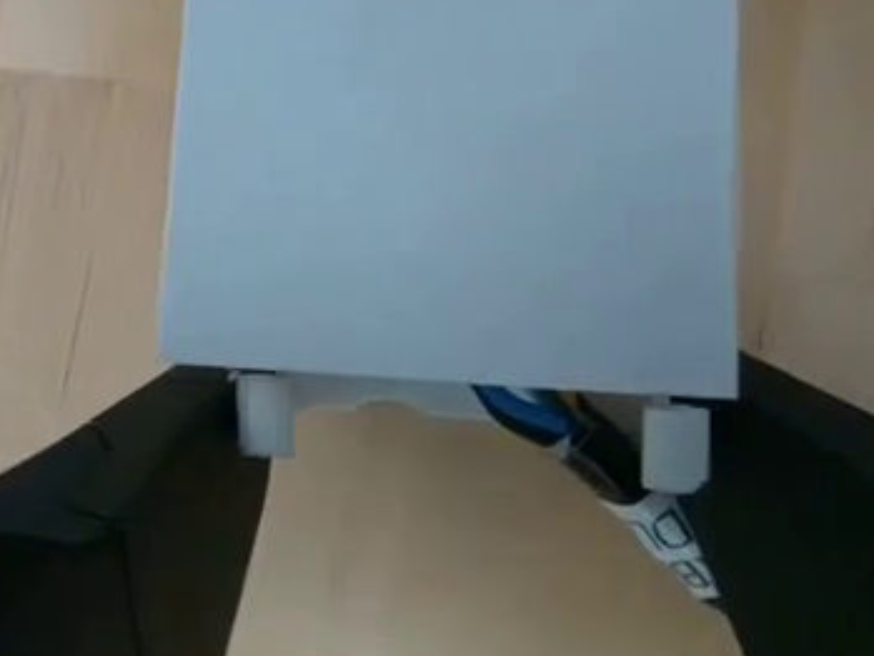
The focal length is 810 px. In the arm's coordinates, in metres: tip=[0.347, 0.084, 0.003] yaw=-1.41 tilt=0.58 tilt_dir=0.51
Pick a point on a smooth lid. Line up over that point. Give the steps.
Smooth lid: pixel (457, 68)
Where the gripper would land: (477, 368)
Offset right in the image ~ 0.003 m
Offset up in the image ~ 0.028 m
Image right, in the arm's axes = (cos(yaw), sin(yaw)) = (cos(-1.41), sin(-1.41)) = (0.160, -0.987)
Image up, in the arm's axes = (-sin(yaw), cos(yaw)) = (0.987, 0.160)
Move = offset right * image right + offset up * image up = 0.003 * (0.160, -0.987) + 0.028 * (0.987, 0.160) = (0.028, 0.002) m
Goal = tip + move = (0.347, 0.084) + (0.028, 0.002) = (0.375, 0.086) m
Length of the move = sqrt(0.028**2 + 0.002**2) = 0.028 m
Already lined up (within 0.02 m)? 0.028 >= 0.02, so no
